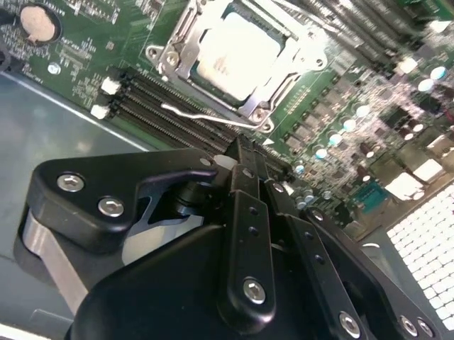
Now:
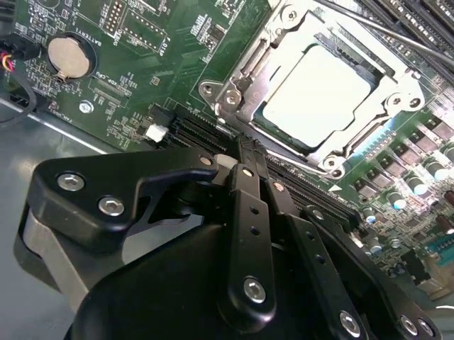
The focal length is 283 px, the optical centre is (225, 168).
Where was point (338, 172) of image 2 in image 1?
[268, 126]
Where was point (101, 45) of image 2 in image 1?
[65, 15]
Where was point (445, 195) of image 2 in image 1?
[360, 147]
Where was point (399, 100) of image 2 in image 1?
[303, 59]
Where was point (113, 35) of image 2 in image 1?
[73, 6]
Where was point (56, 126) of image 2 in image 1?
[29, 85]
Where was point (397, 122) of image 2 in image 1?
[309, 80]
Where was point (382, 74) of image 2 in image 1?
[287, 37]
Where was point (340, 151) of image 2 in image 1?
[266, 105]
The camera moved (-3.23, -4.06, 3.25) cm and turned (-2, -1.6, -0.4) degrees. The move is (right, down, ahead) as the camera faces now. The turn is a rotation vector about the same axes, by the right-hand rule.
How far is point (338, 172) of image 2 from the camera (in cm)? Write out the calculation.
Same point in image 1: (268, 126)
Lens distortion: small
With the camera's turn undone = (268, 126) rotated by (2, 1.6, 0.4) degrees = (277, 116)
Disparity in x = 277 - 338 = -61 px
Pixels from centre = 277 - 225 = 52 px
Depth = (focal length * move right - pixels from centre * move ahead) / disparity = (283 * (-3.23) - 52 * 3.25) / (-61) = (-914.09 - 169) / (-61) = -1083.09 / (-61) = 17.8 cm
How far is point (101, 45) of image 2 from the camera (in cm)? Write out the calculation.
Same point in image 1: (65, 15)
Lens distortion: small
With the camera's turn undone = (65, 15) rotated by (2, 1.6, 0.4) degrees = (73, 3)
Disparity in y = 3 - 45 = -42 px
Pixels from centre = 3 - 168 = -165 px
Depth = (focal length * move down - pixels from centre * move ahead) / disparity = (283 * (-4.06) - (-165) * 3.25) / (-42) = (-1148.98 - (-536.25)) / (-42) = -612.73 / (-42) = 14.6 cm
